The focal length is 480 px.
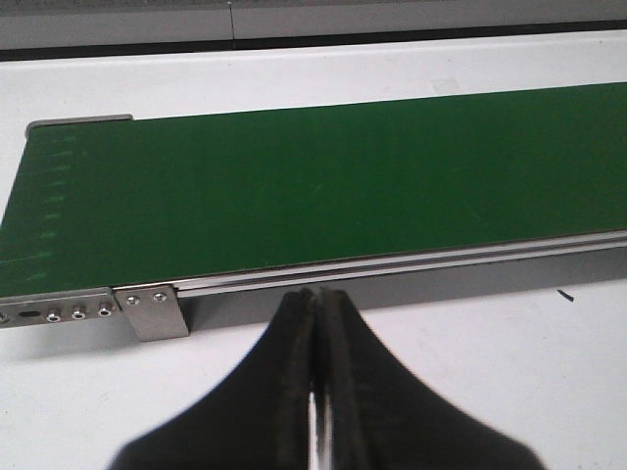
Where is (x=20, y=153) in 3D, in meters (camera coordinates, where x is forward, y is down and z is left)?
(0.450, -0.057, 0.272)

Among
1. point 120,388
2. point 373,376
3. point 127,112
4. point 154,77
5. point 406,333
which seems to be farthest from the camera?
point 154,77

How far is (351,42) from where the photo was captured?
589 millimetres

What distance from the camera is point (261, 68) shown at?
547 mm

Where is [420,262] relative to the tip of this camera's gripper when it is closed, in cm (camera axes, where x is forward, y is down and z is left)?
(20.4, -0.1, -7.1)

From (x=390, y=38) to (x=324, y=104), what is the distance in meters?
0.151

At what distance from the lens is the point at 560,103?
414mm

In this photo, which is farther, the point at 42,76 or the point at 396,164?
the point at 42,76

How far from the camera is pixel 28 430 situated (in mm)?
305

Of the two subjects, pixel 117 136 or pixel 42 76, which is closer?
pixel 117 136

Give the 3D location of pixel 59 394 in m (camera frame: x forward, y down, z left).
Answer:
(0.320, 0.117, 0.167)

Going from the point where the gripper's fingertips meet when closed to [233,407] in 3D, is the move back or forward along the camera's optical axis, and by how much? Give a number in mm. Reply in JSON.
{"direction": "back", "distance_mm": 51}

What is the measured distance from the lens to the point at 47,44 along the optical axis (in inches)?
21.10

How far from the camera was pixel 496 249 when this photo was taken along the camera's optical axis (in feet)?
1.056

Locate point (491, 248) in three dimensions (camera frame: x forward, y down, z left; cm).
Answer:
(32.1, 2.2, -11.7)

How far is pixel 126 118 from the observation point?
382mm

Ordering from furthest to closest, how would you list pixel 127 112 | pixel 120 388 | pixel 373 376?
pixel 127 112, pixel 120 388, pixel 373 376

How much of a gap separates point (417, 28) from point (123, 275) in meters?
0.465

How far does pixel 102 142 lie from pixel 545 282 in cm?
36.1

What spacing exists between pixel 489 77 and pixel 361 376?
54.5cm

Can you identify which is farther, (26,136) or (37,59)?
(37,59)

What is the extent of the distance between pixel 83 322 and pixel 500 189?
0.315 m

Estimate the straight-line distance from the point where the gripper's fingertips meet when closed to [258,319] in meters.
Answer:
0.250

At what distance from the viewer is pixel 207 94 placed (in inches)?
20.21

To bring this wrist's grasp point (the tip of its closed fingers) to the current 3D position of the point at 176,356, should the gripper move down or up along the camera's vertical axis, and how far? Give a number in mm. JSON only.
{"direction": "down", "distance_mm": 66}

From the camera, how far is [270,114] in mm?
394

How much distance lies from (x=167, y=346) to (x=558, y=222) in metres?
0.285
